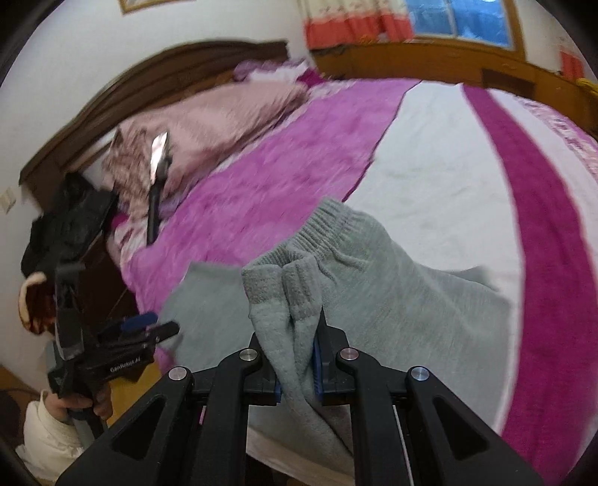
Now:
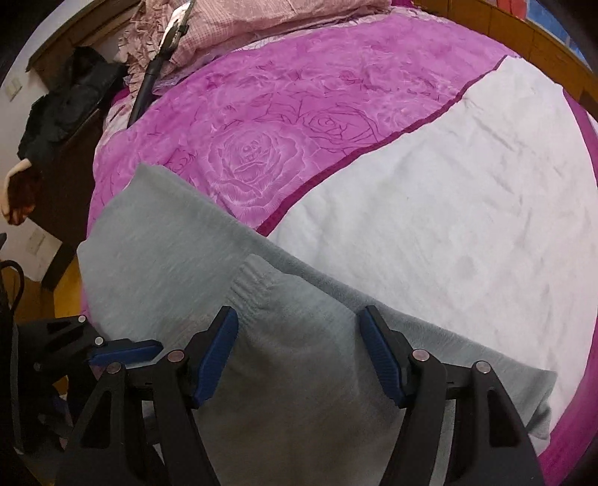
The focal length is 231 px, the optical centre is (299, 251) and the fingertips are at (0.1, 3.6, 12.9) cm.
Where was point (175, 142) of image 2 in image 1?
[204, 247]
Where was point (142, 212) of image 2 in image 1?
[205, 289]
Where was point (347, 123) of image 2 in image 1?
[309, 210]
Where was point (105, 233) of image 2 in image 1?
[178, 307]
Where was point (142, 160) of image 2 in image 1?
[185, 261]
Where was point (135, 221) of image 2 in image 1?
[201, 295]
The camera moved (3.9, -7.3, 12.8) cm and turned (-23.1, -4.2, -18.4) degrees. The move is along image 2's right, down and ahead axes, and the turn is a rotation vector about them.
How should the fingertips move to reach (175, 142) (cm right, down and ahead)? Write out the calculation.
Match in image 1: (204, 247)
Lens distortion: too large to triangulate
Depth by eye ~ 21.6 cm
Right of the camera ~ -14.2 cm
Down from the camera ~ -12.5 cm
Offset = (right, down, depth) - fingertips = (-14.2, -12.5, 21.6) - (0.1, 3.6, 12.9) = (-14.3, -16.1, 8.7) cm
If I closed now, would that point be between the fingertips? no
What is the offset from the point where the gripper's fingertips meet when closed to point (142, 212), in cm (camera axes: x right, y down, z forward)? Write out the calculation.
Match in image 1: (205, 289)
Lens distortion: too large to triangulate
Depth by eye ~ 16.7 cm
Right of the camera ~ -13.8 cm
Down from the camera ~ -3.4 cm
Offset = (right, down, depth) - fingertips = (-13.8, -3.4, 16.7) - (0.1, 3.6, 12.9) = (-13.9, -7.0, 3.8) cm
If I closed now, would that point be between the fingertips? no
